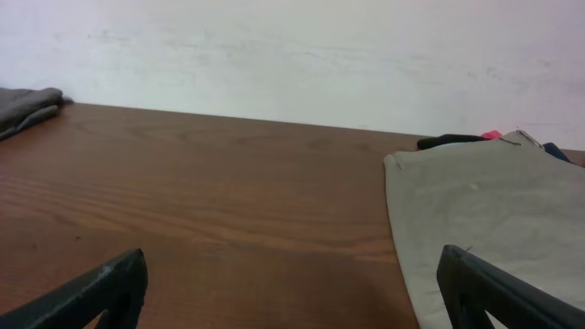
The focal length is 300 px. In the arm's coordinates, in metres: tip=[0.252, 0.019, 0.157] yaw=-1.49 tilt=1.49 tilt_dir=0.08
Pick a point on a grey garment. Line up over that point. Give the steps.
Grey garment: at (486, 196)
Where the gripper would land: below the image
Gap right in the image ≈ 0.273 m
Gap up in the image ≈ 0.267 m
Image right, in the arm's axes = (cos(yaw), sin(yaw)) = (cos(-1.49), sin(-1.49)) = (0.081, -0.997)
Image up, in the arm's axes = (-sin(yaw), cos(yaw)) = (0.997, 0.081)
Move = gap right × image right + gap up × image up = 0.273 × (0.081, -0.997) + 0.267 × (0.997, 0.081) = (0.288, -0.251) m
Target = tip + move = (0.252, 0.019) + (0.288, -0.251) = (0.540, -0.232) m
Length of the move = √(0.288² + (-0.251)²) = 0.382 m
Already lined up (within 0.02 m)? 0.382 ≥ 0.02, so no
